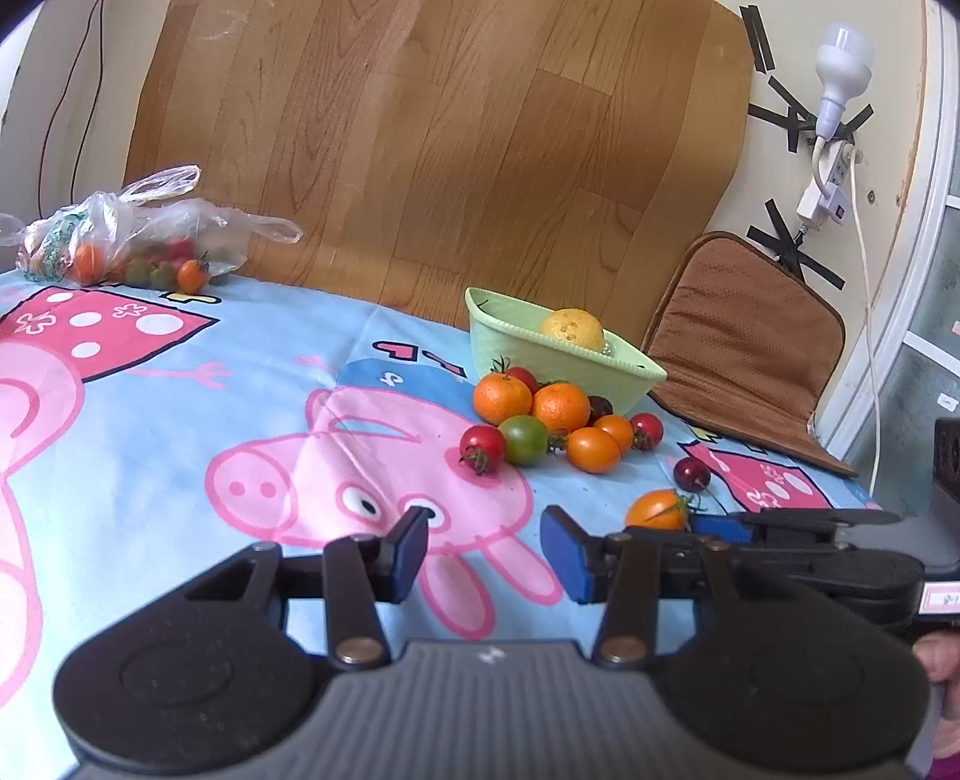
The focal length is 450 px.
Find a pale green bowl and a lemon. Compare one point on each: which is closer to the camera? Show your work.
Pale green bowl: at (504, 326), depth ≈ 31.2 cm
Lemon: at (575, 326), depth ≈ 43.0 cm
Compare the depths: 31.2 < 43.0
Answer: pale green bowl
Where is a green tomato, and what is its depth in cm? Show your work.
Position in the image: (525, 434)
Edges: (519, 415), (532, 466)
Size in the image = √((532 − 519)² + (466 − 415)²) = 53 px
Real size ≈ 2.9 cm
Depth = focal length × real size / size in the image = 450 × 2.9 / 53 = 24.6 cm
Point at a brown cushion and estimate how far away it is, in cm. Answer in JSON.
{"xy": [748, 345], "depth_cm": 55.1}
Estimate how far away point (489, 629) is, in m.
0.150
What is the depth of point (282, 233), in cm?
42.4
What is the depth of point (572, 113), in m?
0.402
